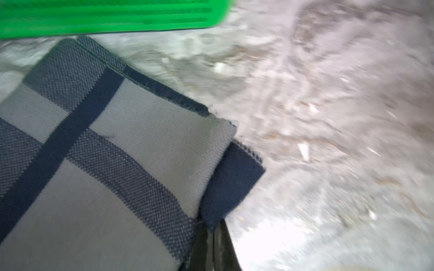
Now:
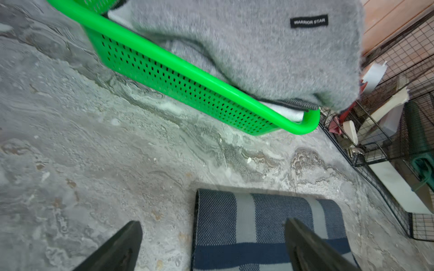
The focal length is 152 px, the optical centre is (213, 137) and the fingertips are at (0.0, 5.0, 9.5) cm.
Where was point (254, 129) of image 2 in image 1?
[202, 9]
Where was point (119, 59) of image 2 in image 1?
out of view
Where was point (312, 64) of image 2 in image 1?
out of view
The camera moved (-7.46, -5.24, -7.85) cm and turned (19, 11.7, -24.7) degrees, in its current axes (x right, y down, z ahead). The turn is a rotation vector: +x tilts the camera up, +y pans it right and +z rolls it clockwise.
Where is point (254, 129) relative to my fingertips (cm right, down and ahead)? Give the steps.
Match in image 1: (202, 9)
Lens distortion: small
Corrected for the turn = (202, 9) rotated by (-19, -11.7, 24.7) degrees = (212, 77)
Disparity in y = 77 - 129 = -52 px
Pixels from centre = 77 - 137 = -60 px
Depth = (focal length · move down - pixels from centre · move ahead) / disparity = (152 · (-5.24) - (-60) · (-7.85)) / (-52) = (-796.48 - 471) / (-52) = -1267.48 / (-52) = 24.4 cm
Right of the camera = (x - centre x) · depth / focal length = (254 - 213) · 24.4 / 152 = 6.6 cm
Down from the camera = (y - centre y) · depth / focal length = (129 - 137) · 24.4 / 152 = -1.3 cm
From the fingertips = (right, down, depth) - fingertips = (6.6, -1.3, 24.4) - (0.0, 5.0, 9.5) = (6.6, -6.3, 14.9) cm
Between the fingers? no
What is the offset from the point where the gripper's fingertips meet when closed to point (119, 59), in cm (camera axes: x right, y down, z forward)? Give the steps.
Match in image 1: out of view, so can't triangulate
Estimated depth ≈ 19.2 cm
Right of the camera ≈ -11.9 cm
Down from the camera ≈ -9.3 cm
From the fingertips = (right, down, depth) - fingertips = (-11.9, -9.3, 19.2) - (0.0, 5.0, 9.5) = (-11.9, -14.3, 9.7) cm
Between the fingers? no
